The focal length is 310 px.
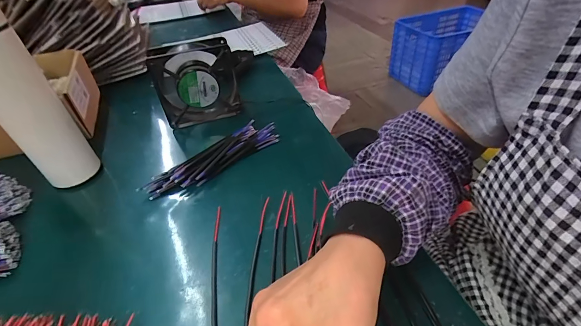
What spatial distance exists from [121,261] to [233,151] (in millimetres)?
190

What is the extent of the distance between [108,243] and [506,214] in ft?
1.250

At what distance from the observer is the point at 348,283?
0.649 ft

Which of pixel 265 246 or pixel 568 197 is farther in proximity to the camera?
pixel 265 246

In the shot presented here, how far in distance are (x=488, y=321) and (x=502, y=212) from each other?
14.3 centimetres

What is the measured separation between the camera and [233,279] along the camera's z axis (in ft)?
0.965

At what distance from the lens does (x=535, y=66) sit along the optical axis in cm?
21.0

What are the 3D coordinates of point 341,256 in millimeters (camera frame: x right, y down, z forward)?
(35, 65, 212)

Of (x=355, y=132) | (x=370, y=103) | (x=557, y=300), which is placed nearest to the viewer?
(x=557, y=300)

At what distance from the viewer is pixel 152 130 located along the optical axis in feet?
1.713

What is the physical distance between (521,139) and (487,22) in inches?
4.34

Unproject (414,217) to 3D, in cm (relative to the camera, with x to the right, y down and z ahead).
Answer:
(9.9, 4.4, 24.3)

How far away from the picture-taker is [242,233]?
1.106ft

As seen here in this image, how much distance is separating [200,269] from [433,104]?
29.9 centimetres

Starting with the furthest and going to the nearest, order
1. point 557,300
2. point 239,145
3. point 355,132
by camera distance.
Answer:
point 355,132 > point 239,145 > point 557,300

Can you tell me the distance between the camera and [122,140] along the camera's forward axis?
495 millimetres

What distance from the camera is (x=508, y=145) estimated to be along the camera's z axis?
0.219 m

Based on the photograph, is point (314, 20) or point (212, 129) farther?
point (314, 20)

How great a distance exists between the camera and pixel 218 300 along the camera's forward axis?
27.8 cm

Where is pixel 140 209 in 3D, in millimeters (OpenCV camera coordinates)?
(-186, 58, 377)

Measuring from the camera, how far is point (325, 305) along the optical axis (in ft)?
0.627

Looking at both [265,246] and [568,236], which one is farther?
[265,246]

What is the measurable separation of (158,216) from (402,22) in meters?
1.922
